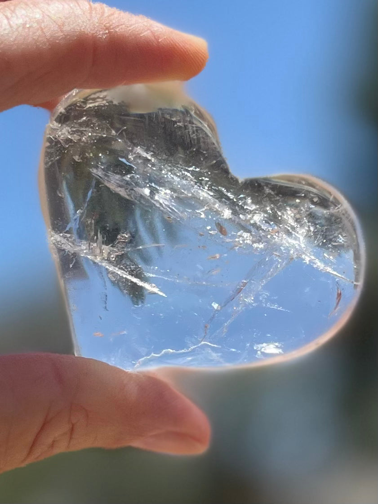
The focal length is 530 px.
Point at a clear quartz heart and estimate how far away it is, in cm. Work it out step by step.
Position in the image: (187, 239)
Opposite edges: (44, 153), (336, 327)
Size in pixels = √((336 - 44)² + (327 - 153)²) = 340 px
Physical size ≈ 6.0 cm
Depth = focal length · physical size / size in pixels = 530 · 6.0 / 340 = 9.4 cm
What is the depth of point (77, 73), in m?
0.096
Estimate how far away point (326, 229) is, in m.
0.095
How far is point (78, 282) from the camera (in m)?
0.097
